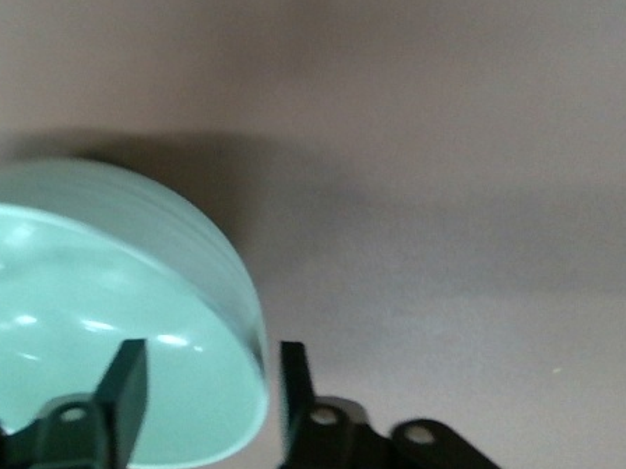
hand move to the small round pale mint-green bowl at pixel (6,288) = left 8.5 centimetres, up 1.0 centimetres and forward 5.0 centimetres
